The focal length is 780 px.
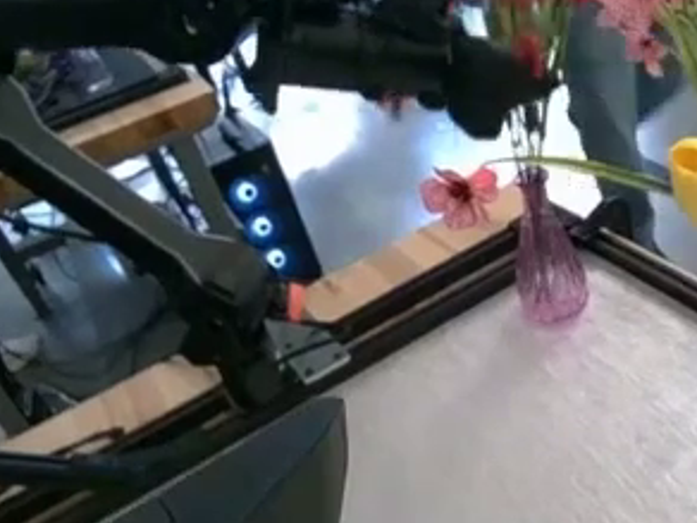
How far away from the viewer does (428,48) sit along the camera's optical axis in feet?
1.693

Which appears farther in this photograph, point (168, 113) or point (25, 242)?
point (25, 242)

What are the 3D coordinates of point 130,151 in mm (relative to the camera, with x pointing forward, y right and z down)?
(1669, -424, -217)

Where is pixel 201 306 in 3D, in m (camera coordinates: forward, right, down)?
(0.687, -0.120, 0.039)

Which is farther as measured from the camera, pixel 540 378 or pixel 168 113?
pixel 168 113

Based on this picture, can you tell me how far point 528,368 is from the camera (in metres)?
0.700

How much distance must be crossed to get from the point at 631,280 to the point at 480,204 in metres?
0.469

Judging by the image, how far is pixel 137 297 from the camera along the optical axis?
8.662 ft

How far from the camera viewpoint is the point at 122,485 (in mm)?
712

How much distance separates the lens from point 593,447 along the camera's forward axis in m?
0.597

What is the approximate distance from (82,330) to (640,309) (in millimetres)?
2157

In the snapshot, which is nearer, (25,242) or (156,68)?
(156,68)

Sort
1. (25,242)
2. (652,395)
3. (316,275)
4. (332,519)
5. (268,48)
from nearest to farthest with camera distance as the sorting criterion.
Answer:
(332,519)
(268,48)
(652,395)
(316,275)
(25,242)

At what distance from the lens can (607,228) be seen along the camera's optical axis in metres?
0.817

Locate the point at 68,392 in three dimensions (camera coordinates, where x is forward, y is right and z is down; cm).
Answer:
(211.0, -69.8, 33.8)

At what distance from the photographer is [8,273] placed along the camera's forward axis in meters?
2.900

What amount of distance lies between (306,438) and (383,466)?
588 mm

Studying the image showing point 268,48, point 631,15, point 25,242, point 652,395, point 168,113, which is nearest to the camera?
point 631,15

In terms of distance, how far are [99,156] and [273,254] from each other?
86.7 cm

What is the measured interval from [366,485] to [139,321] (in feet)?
6.449

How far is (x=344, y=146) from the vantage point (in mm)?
3390

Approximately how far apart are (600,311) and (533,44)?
325mm

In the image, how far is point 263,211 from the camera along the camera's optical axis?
2.406 meters
